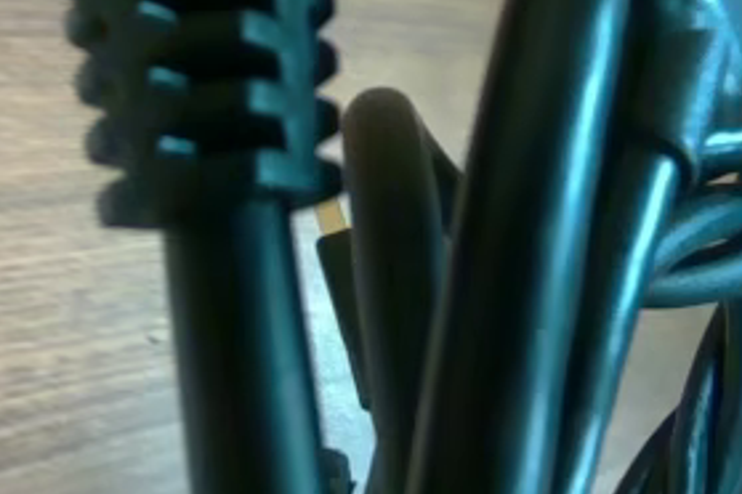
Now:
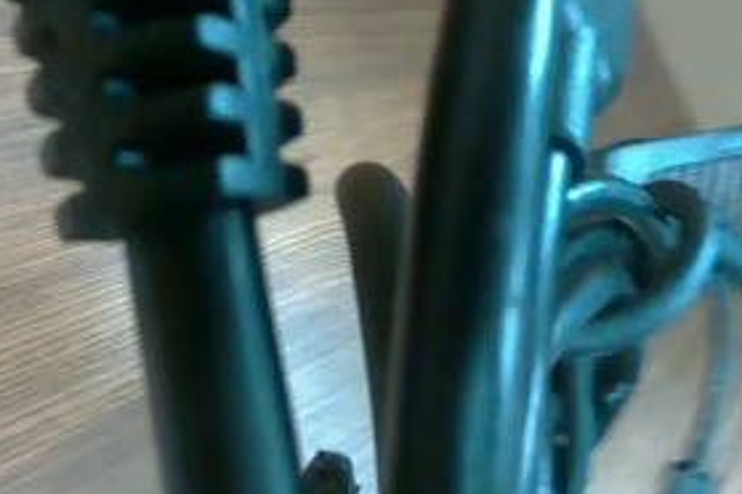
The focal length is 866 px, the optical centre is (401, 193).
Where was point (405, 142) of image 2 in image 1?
hidden
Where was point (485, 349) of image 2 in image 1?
moved
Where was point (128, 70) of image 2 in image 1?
on the gripper
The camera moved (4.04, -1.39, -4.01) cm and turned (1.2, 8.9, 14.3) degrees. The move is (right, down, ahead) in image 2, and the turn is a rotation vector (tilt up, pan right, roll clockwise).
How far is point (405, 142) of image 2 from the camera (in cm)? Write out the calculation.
Match in image 1: hidden, so can't triangulate
Depth by eye ≈ 49.9 cm
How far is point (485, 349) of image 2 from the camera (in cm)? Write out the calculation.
Match in image 1: it moved, so can't triangulate
Depth by eye ≈ 6.2 cm
